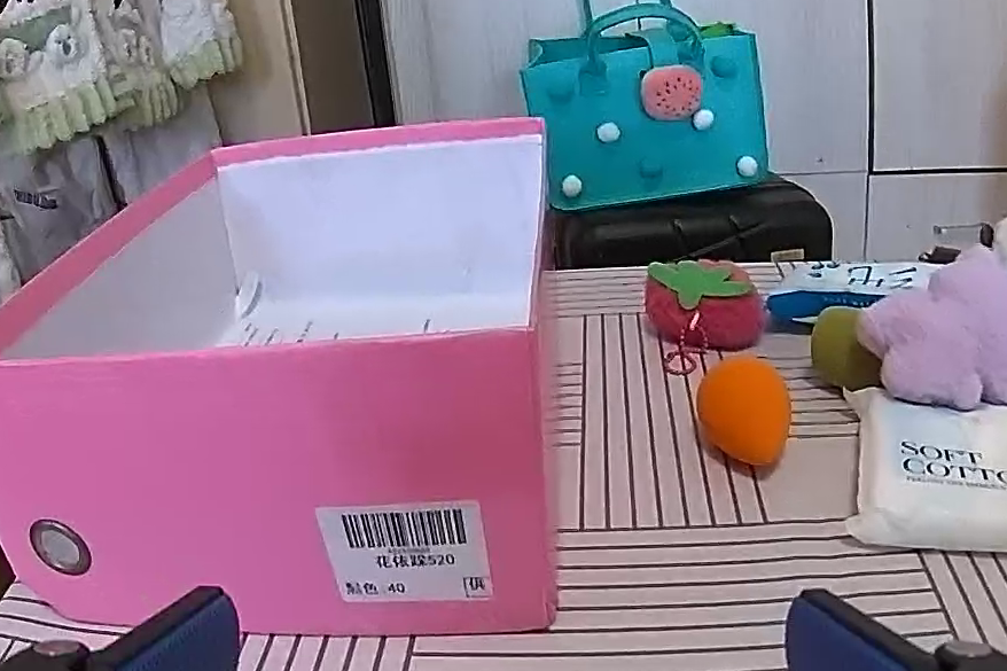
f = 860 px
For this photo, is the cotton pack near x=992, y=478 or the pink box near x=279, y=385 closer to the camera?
The pink box.
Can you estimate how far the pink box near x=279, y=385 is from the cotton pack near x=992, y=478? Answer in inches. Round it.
Approximately 10 inches.
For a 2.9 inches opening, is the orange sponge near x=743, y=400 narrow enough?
Yes.
